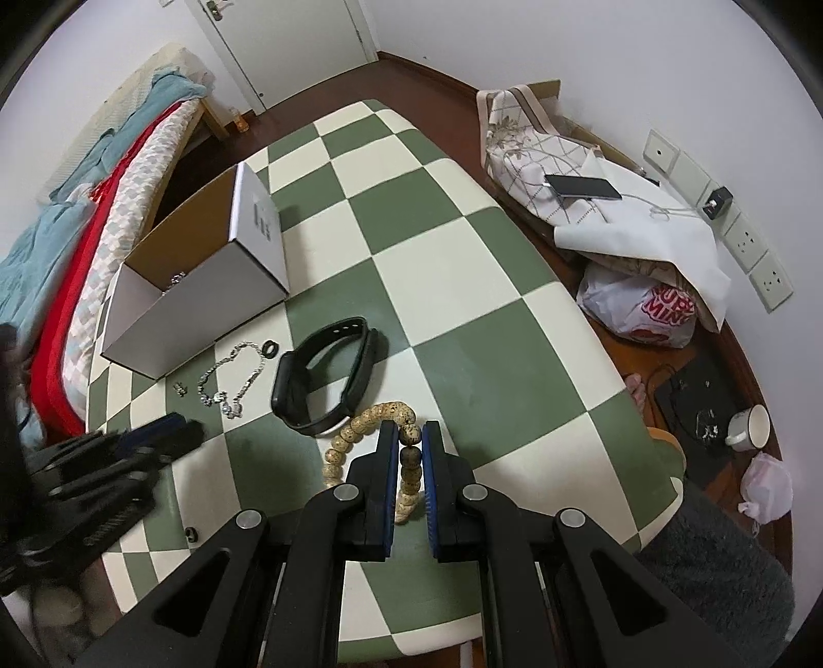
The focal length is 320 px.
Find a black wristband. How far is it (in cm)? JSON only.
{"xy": [289, 390], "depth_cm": 16.3}
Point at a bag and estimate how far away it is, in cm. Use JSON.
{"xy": [641, 309], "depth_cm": 44.8}
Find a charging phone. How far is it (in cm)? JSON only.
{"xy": [567, 186], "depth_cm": 48.2}
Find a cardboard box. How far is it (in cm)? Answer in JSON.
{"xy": [221, 237], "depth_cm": 26.4}
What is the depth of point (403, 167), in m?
0.25
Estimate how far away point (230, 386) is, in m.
0.21
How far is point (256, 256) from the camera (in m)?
0.18
